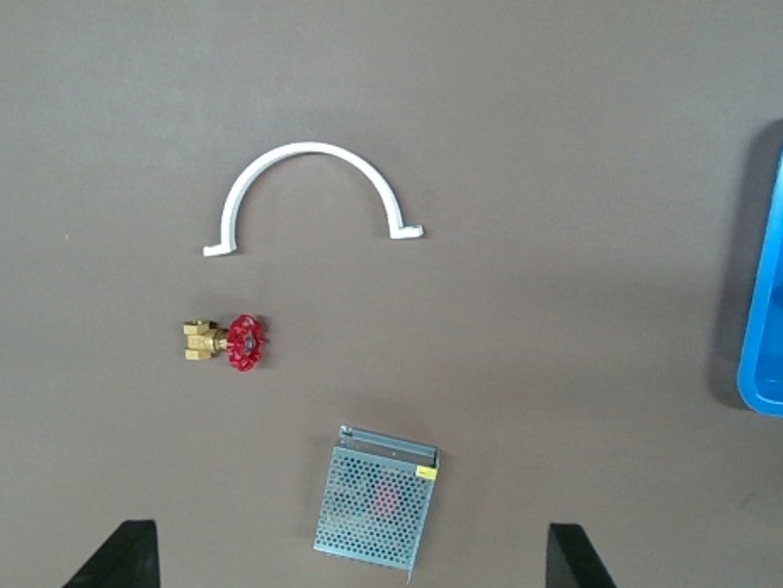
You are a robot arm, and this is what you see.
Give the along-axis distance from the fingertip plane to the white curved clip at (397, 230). About 43.2 centimeters.
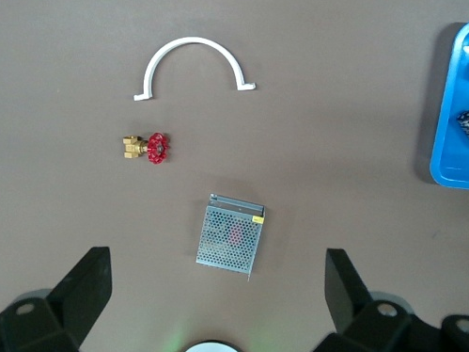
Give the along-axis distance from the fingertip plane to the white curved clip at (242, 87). About 42.9 centimeters.
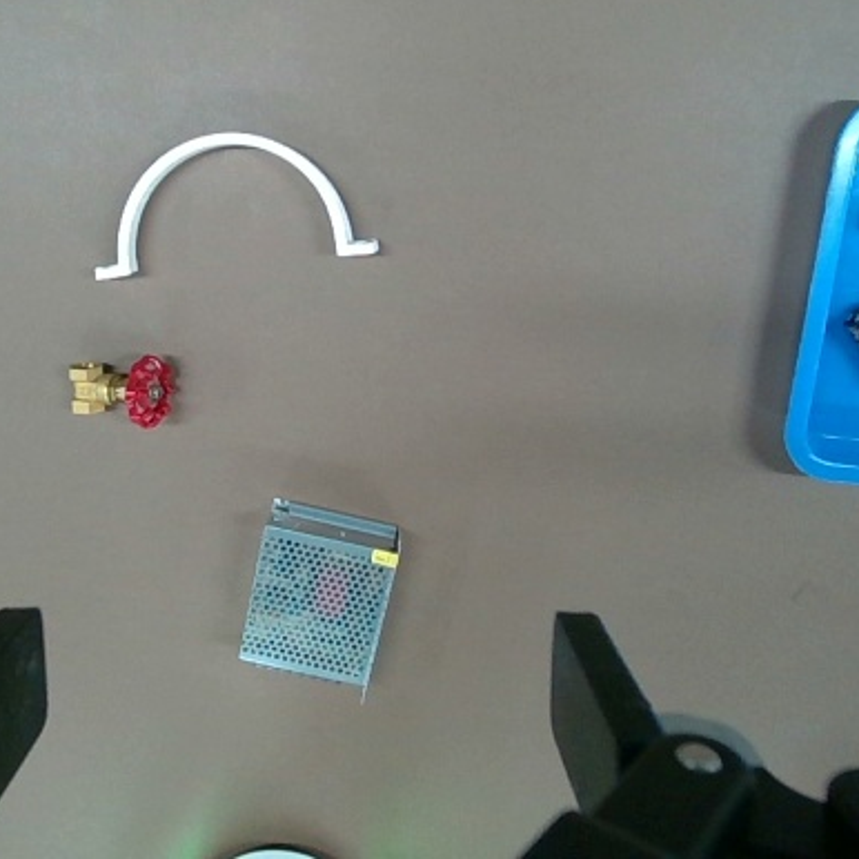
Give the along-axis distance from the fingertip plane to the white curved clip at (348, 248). About 43.9 centimeters.
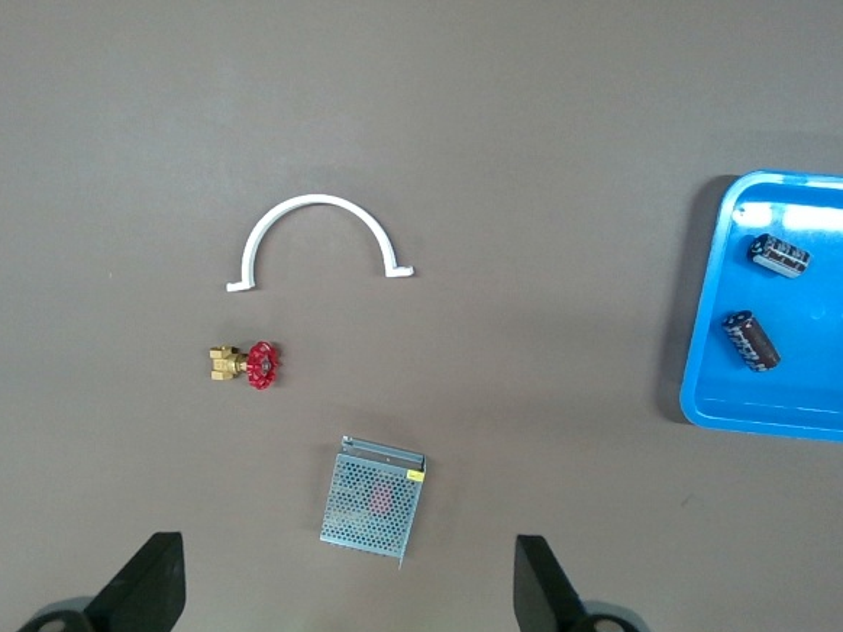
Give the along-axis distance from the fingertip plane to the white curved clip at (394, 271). About 43.2 centimeters.
